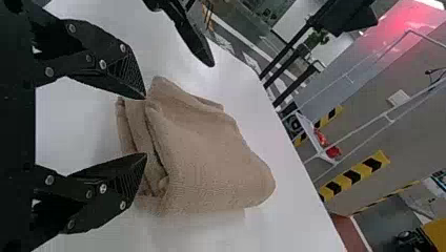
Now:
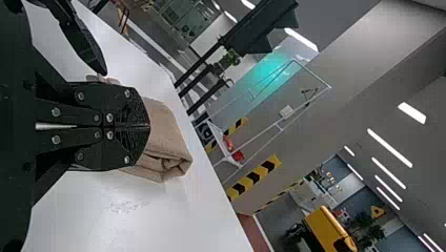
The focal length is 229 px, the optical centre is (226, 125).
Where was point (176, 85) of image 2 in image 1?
[261, 76]
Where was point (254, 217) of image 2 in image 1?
[351, 219]
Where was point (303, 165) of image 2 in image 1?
[421, 165]
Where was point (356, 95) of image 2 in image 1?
out of view
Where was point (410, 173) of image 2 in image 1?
out of view
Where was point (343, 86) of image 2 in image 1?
out of view
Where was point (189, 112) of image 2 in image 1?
[276, 104]
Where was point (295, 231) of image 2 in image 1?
[406, 240]
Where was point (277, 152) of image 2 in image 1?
[384, 148]
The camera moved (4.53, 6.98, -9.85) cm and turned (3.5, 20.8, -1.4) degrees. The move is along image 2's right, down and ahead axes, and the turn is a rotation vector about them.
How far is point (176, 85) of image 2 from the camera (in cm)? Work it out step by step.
Match in image 1: (261, 76)
Lens distortion: small
With the camera's turn undone = (261, 76) rotated by (-3.5, -20.8, 1.4) degrees = (178, 90)
Shift in y = 90 - 85 = 5 px, too small to triangulate
Depth ≈ 233.3 cm
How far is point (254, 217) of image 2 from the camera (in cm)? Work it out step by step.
Match in image 1: (351, 219)
Lens distortion: small
With the camera's turn undone = (351, 219) rotated by (-3.5, -20.8, 1.4) degrees = (257, 226)
Shift in y = 226 - 217 = 9 px, too small to triangulate
Depth ≈ 305.9 cm
